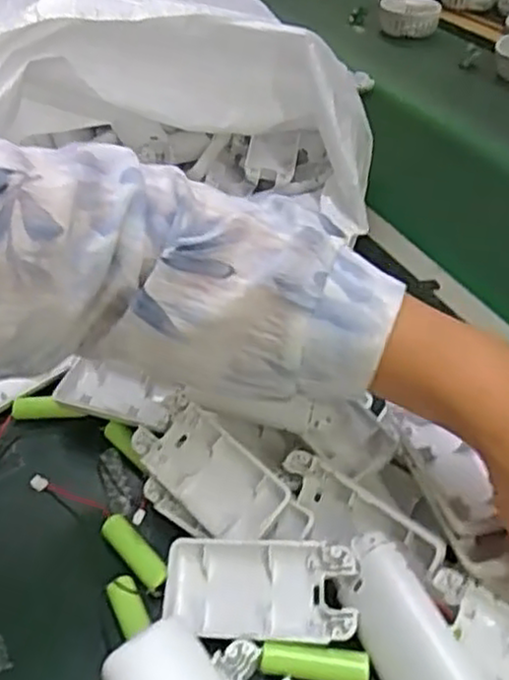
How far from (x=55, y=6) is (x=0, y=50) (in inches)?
1.99

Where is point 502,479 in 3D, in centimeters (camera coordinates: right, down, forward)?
(10.5, 5.7, 32.2)

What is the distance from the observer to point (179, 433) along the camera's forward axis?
0.435 metres

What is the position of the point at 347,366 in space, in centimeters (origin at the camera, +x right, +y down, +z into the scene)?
(4.1, 1.0, 33.2)

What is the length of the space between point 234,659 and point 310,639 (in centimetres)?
3.7

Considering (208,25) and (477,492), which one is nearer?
(477,492)

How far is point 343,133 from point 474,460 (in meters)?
0.269

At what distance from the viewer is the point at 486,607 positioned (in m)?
0.365

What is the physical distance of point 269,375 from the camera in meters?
0.353

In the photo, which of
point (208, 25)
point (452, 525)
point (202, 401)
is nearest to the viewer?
point (452, 525)

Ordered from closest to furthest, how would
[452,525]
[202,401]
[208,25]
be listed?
1. [452,525]
2. [202,401]
3. [208,25]

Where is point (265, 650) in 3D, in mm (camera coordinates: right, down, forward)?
(4, 144, 360)

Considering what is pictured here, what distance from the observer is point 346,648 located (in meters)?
0.364

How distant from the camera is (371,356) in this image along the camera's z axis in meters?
0.326

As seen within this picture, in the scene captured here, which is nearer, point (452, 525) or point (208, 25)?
point (452, 525)

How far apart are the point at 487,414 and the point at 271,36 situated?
346 millimetres

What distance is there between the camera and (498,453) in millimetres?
314

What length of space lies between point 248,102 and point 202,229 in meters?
0.281

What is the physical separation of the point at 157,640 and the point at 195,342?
13.9 cm

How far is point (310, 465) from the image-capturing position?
0.414 m

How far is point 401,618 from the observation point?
35.0 cm

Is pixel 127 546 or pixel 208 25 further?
pixel 208 25

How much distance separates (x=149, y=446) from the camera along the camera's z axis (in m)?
0.428
